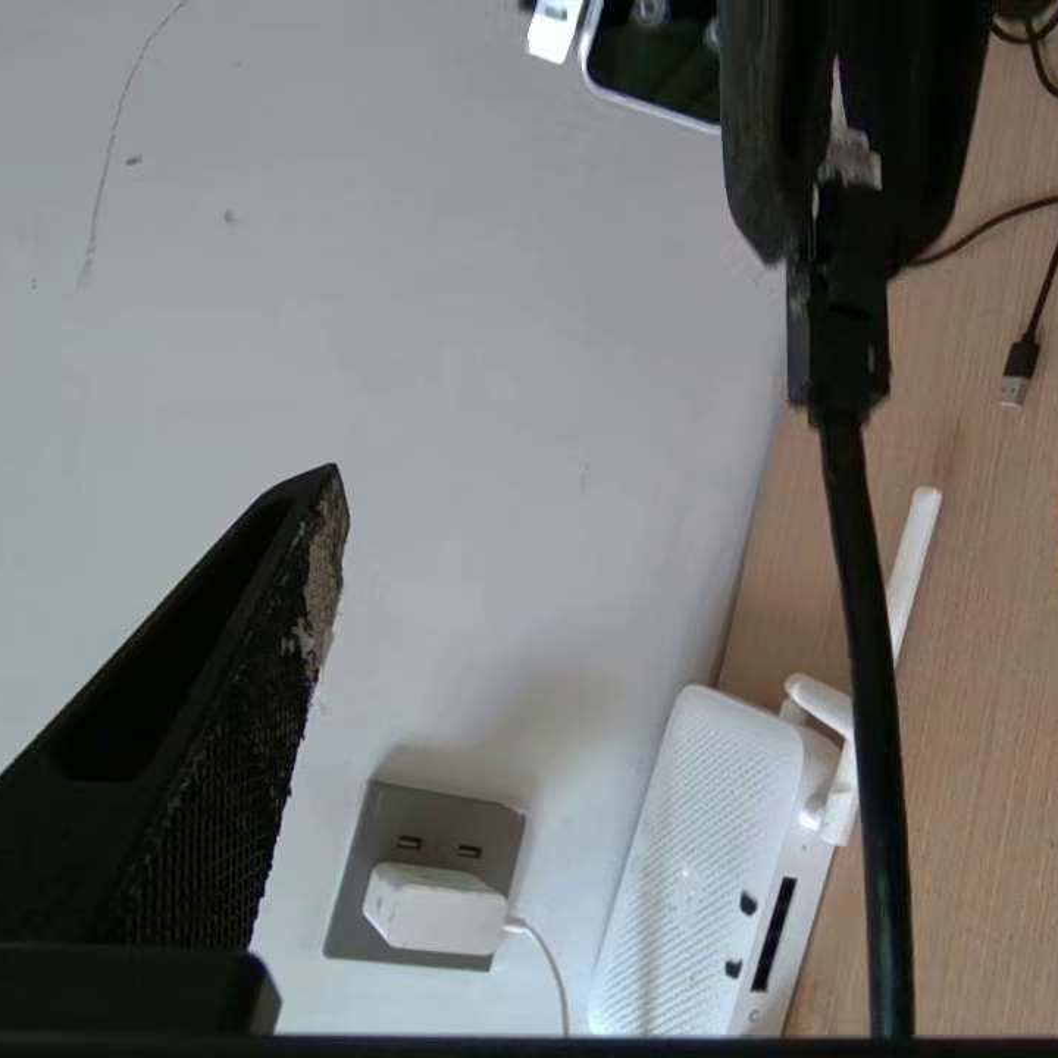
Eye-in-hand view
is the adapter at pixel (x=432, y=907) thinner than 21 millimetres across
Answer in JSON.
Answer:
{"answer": false}
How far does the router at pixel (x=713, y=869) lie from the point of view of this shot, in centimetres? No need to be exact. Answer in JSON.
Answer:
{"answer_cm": 48}
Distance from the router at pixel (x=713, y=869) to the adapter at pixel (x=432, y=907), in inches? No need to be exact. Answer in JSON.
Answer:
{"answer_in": 6}
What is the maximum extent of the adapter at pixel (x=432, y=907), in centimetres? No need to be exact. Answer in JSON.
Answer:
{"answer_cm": 7}
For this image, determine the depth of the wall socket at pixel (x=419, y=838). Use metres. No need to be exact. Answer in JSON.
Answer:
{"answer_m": 0.49}
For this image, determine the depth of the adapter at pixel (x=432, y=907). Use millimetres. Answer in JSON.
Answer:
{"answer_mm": 461}
